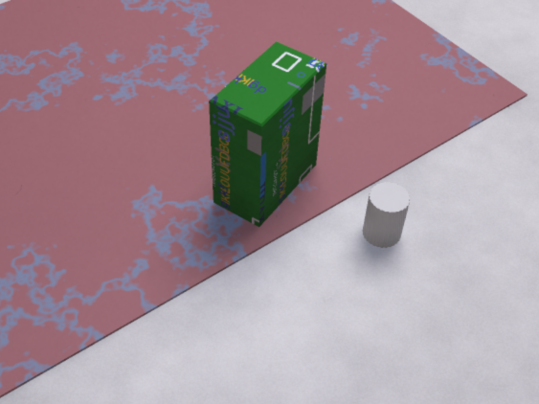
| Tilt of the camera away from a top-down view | 42 degrees |
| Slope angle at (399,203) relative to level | 1 degree |
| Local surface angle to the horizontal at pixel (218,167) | 90 degrees |
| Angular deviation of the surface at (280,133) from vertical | 0 degrees |
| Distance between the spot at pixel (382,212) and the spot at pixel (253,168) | 0.06 m |
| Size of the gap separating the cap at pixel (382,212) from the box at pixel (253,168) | 0.04 m |
